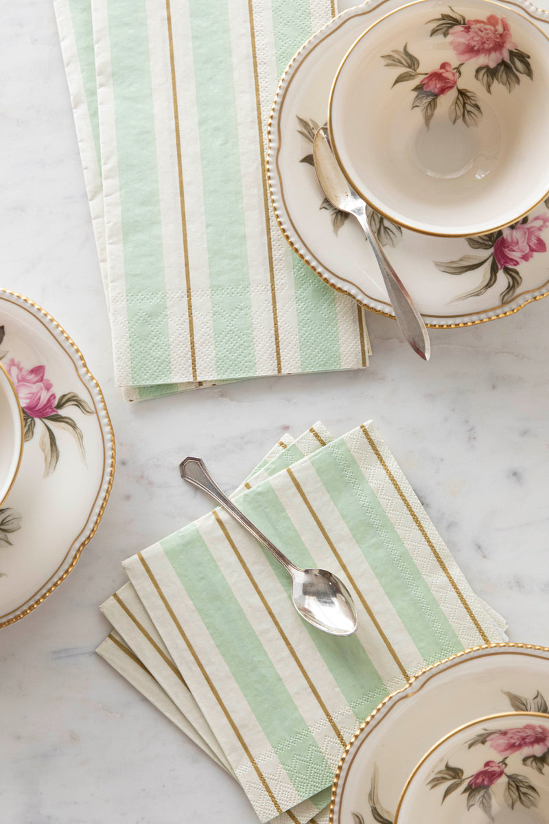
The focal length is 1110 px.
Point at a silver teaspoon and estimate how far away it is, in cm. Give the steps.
Location: (359, 211)
Endpoints: (314, 136), (428, 358)
Apparent span = √((428 - 314)² + (358 - 136)²) = 250 px
Physical span ≈ 10.8 cm
Depth = focal length · physical span / apparent span = 1110 · 10.8 / 250 = 48.0 cm
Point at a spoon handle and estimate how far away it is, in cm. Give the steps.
Location: (399, 296)
Endpoints: (360, 209), (428, 359)
Apparent span = √((428 - 360)² + (359 - 209)²) = 165 px
Physical span ≈ 7.0 cm
Depth = focal length · physical span / apparent span = 1110 · 7.0 / 165 = 47.1 cm
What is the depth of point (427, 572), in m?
0.486
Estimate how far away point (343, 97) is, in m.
0.459
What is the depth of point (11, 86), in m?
0.508
